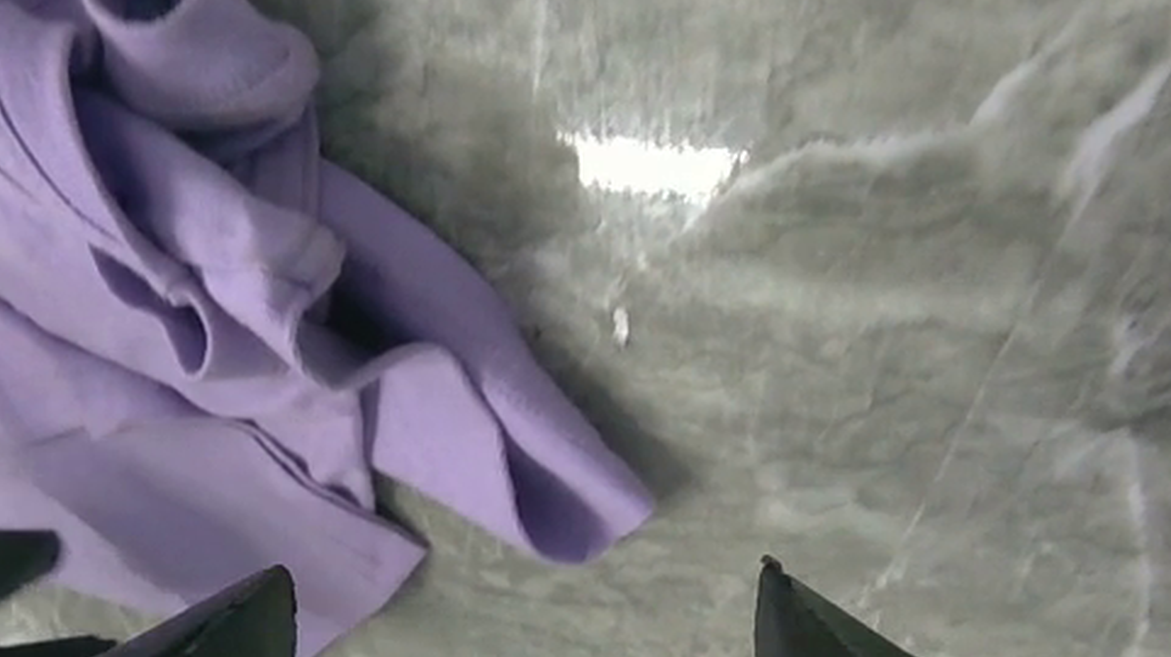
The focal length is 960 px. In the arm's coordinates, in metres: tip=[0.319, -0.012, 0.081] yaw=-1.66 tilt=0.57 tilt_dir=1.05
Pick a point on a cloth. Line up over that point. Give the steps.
Cloth: at (79, 295)
Where the gripper would land: (704, 385)
Gap right in the image: about -0.165 m
Gap up in the image: about -0.009 m (measured parallel to the ground, though from here the point appears above the landing spot)
Image right, in the arm's axes = (cos(yaw), sin(yaw)) = (cos(-1.66), sin(-1.66)) = (-0.089, -0.996)
Image up, in the arm's axes = (-sin(yaw), cos(yaw)) = (0.996, -0.089)
Move = gap right * image right + gap up * image up = -0.165 * (-0.089, -0.996) + (-0.009) * (0.996, -0.089) = (0.006, 0.165) m
Goal = tip + move = (0.319, -0.012) + (0.006, 0.165) = (0.325, 0.153) m
Length of the move = sqrt(0.006^2 + 0.165^2) = 0.165 m
Lined up to begin with (within 0.02 m)? 0.165 >= 0.02, so no
